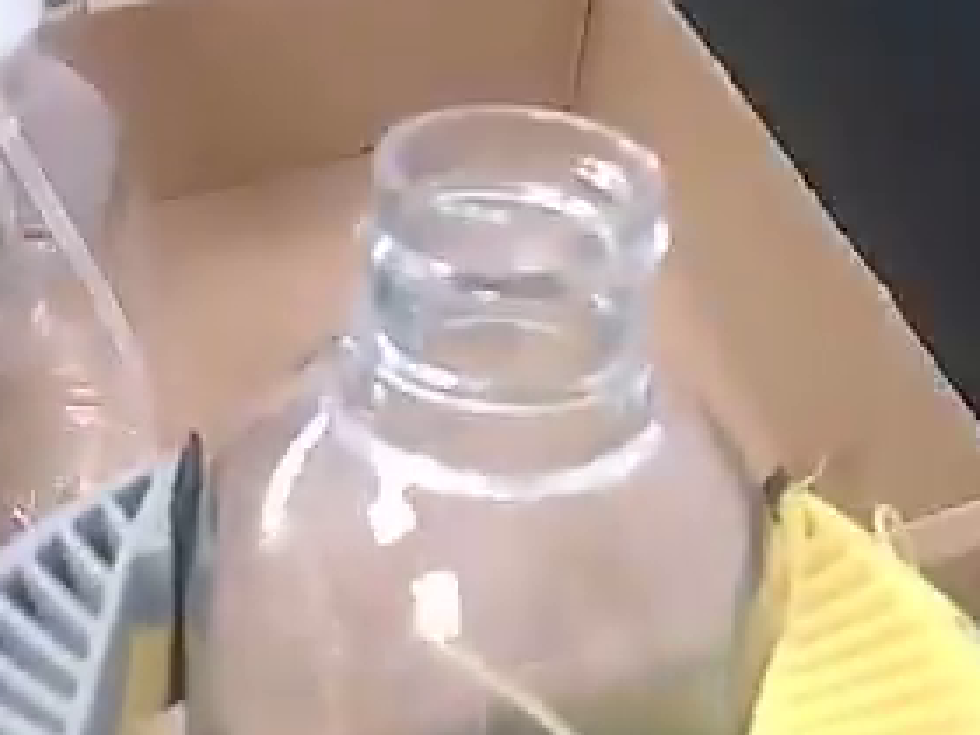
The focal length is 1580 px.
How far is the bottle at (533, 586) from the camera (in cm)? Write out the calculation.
Actual size: about 3.9 cm
Edge pixels: (194, 586), (754, 586)
Size in the image = 754 - 194 = 560 px
Distance from the camera = focal length * actual size / size in the image = 1580 * 3.9 / 560 = 11.0 cm
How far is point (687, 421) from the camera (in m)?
0.11
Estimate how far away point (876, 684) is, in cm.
9.9
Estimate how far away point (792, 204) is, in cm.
34.3
